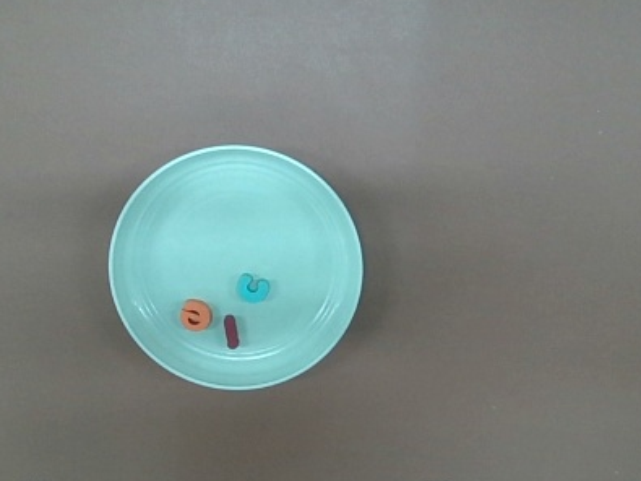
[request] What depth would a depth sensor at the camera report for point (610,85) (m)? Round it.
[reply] 0.50 metres.
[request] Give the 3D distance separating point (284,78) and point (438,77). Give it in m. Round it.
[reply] 0.12 metres.
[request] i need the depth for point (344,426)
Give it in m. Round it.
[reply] 0.55 metres.
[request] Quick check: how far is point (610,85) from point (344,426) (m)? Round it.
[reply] 0.35 metres.
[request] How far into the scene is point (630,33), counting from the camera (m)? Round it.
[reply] 0.50 metres.
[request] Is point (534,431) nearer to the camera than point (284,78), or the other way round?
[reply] Point (284,78).
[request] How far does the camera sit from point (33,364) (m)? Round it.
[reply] 0.51 metres.
